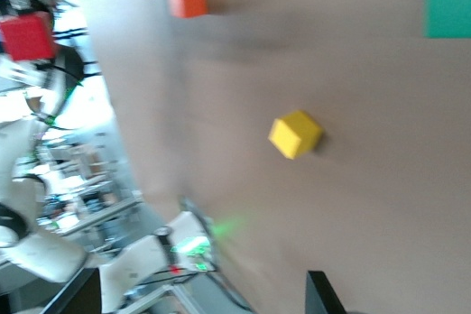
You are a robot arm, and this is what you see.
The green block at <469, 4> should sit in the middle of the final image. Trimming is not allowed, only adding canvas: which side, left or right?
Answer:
right
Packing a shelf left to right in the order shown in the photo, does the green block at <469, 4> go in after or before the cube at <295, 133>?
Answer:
after
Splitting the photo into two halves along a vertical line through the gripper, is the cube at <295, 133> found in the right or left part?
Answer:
right
